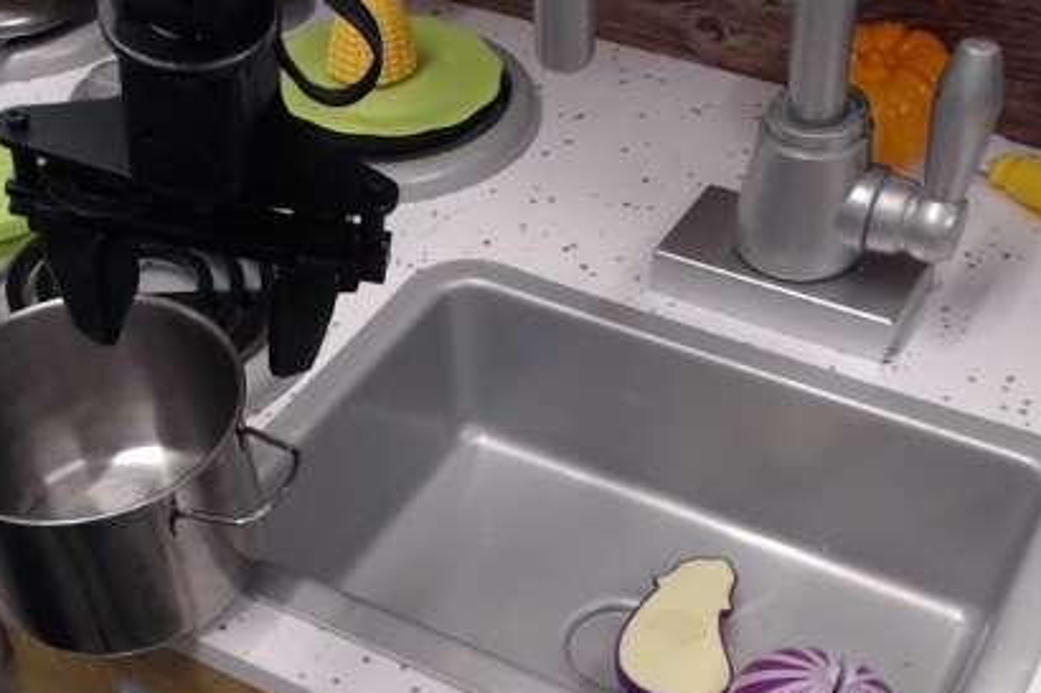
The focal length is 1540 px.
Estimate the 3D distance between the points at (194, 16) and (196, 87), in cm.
2.2
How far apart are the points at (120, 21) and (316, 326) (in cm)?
9.8
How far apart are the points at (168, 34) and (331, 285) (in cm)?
7.9
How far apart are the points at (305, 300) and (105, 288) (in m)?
0.064
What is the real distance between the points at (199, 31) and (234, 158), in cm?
3.9
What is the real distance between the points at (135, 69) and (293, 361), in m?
0.099
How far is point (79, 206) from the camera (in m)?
0.397
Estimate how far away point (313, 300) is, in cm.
40.3
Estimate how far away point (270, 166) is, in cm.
38.6
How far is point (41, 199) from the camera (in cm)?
39.3
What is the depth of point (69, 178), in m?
0.394
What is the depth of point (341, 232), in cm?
39.3
